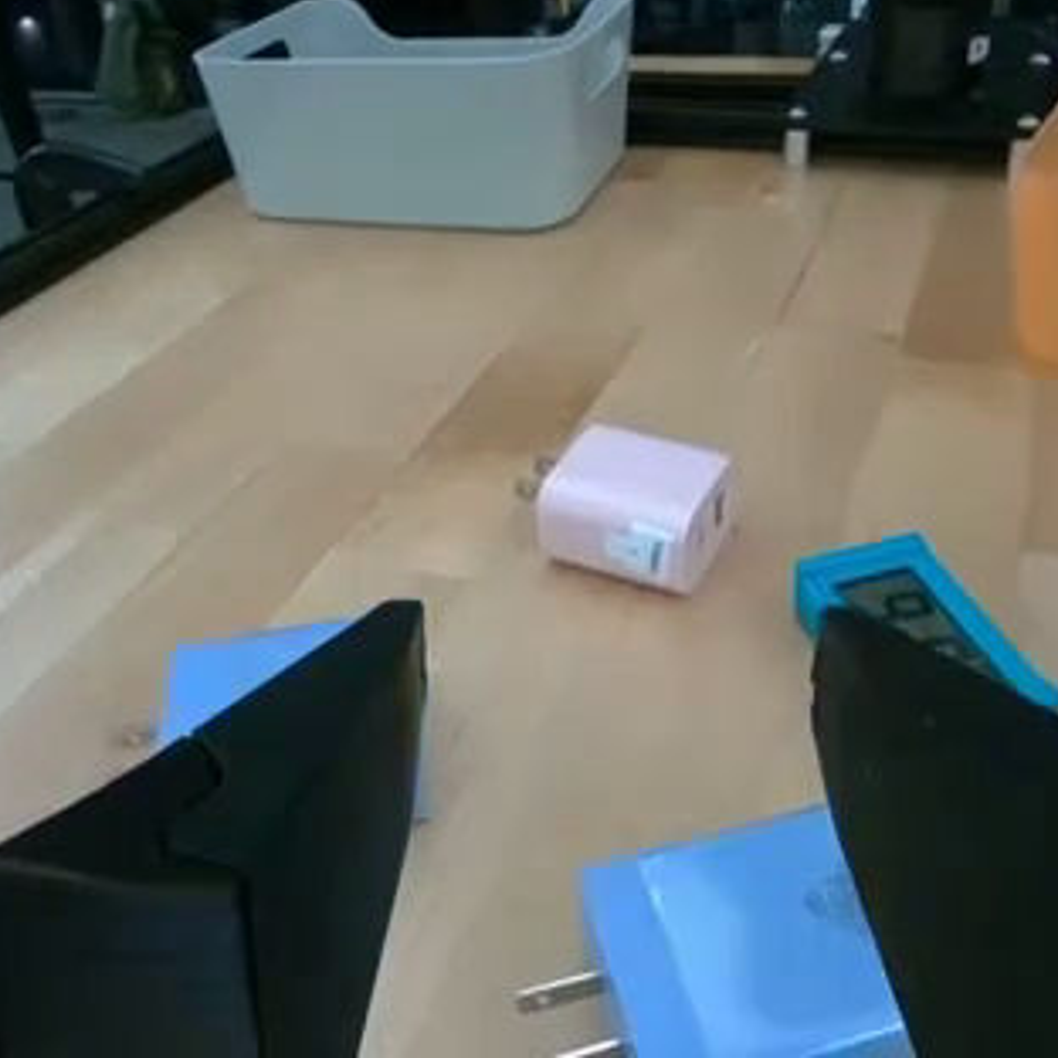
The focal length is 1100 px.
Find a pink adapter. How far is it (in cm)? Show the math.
Position in the image: (632, 510)
Endpoints: (541, 480), (728, 531)
Size in pixels = sqrt((728 - 541)**2 + (531 - 480)**2) = 194 px
True size ~ 5.3 cm
Depth = focal length * true size / size in pixels = 1100 * 5.3 / 194 = 30.1 cm
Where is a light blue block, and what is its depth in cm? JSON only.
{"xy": [225, 666], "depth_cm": 25.2}
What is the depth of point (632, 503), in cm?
29.1
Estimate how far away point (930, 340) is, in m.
0.40
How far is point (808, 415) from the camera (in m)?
0.36
